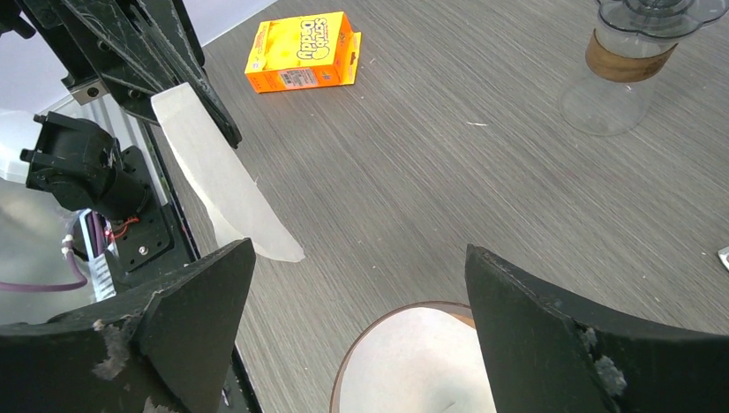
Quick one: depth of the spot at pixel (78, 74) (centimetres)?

Around 21.3 centimetres.

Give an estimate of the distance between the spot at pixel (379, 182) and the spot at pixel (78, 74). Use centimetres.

Looks like 31.0 centimetres.

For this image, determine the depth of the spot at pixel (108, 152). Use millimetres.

I'd say 445 millimetres.

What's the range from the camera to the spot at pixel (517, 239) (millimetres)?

The spot at pixel (517, 239) sits about 396 millimetres away.

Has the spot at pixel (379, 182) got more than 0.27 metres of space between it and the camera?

Yep.

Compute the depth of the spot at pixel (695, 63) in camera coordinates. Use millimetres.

I'd say 436 millimetres.

